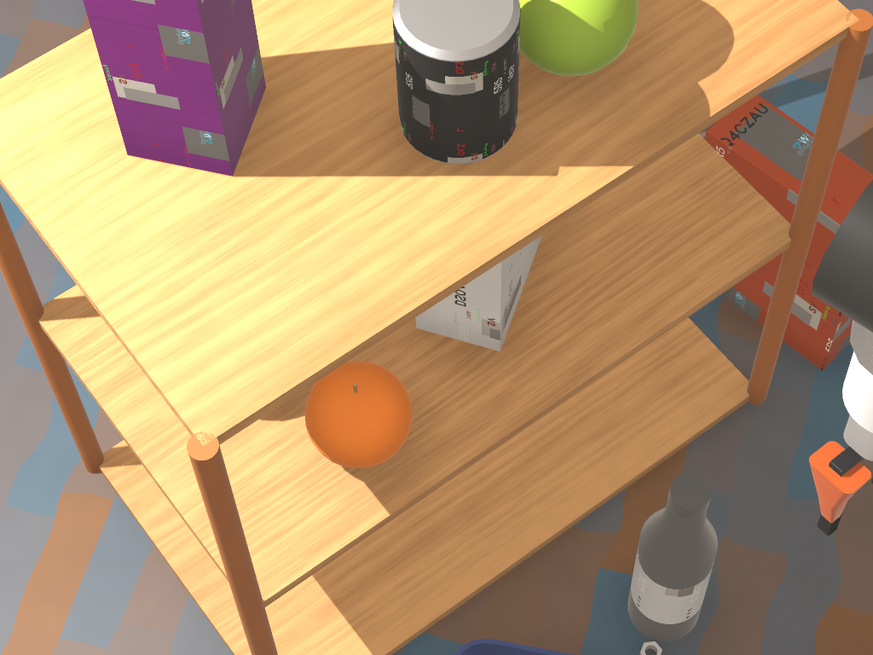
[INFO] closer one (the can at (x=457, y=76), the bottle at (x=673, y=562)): the can
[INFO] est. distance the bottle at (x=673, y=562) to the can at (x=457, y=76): 0.5 m
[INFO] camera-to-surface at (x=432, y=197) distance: 1.1 m
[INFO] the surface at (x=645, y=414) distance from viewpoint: 1.6 m
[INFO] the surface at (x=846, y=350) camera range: 1.7 m
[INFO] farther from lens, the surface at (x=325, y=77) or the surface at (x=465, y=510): the surface at (x=465, y=510)
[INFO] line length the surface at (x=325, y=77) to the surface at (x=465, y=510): 0.5 m
